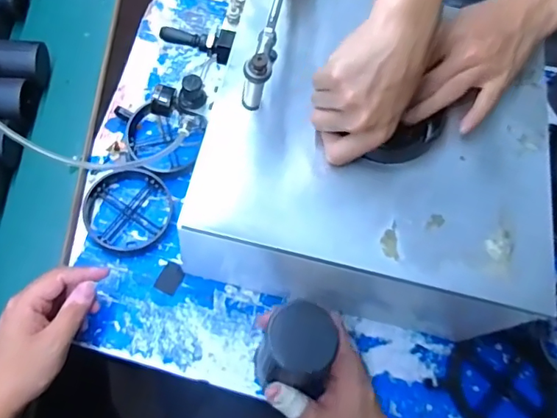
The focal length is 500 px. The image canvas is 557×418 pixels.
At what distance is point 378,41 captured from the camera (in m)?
0.384

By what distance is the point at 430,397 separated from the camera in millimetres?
543

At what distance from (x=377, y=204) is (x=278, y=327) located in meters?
0.132

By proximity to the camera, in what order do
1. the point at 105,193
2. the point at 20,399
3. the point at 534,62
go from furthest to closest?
1. the point at 105,193
2. the point at 534,62
3. the point at 20,399

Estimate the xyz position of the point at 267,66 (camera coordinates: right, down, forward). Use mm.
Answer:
(-10, -115, 402)

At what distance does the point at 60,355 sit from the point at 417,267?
12.39 inches

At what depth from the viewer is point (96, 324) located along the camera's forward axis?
515 millimetres

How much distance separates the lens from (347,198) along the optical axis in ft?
1.446

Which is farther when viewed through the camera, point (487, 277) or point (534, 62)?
point (534, 62)

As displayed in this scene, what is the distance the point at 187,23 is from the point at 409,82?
39.9cm

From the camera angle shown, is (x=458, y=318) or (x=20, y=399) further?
(x=458, y=318)

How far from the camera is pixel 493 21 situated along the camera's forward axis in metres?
0.465

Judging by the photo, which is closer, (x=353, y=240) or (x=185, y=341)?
(x=353, y=240)

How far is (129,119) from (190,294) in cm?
22.7

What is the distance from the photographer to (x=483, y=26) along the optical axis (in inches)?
18.35

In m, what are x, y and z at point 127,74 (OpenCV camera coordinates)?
(-0.202, -0.179, 0.640)

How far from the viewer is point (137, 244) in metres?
0.552

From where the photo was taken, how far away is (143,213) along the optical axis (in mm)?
567

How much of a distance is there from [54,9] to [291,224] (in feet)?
1.585

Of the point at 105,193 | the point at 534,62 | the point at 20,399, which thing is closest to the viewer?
the point at 20,399

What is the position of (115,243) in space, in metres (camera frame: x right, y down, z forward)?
(-0.184, 0.039, 0.550)

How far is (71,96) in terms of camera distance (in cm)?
59.6

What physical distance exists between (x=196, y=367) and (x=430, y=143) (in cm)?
31.5
